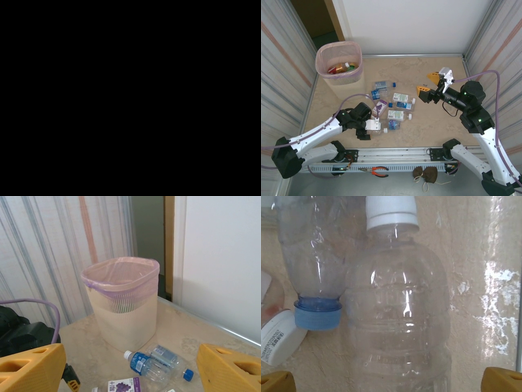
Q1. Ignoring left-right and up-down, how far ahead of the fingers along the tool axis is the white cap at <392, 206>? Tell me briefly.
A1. 5.3 cm more.

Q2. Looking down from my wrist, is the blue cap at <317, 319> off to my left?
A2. yes

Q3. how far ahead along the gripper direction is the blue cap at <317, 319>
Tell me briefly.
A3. 5.1 cm.

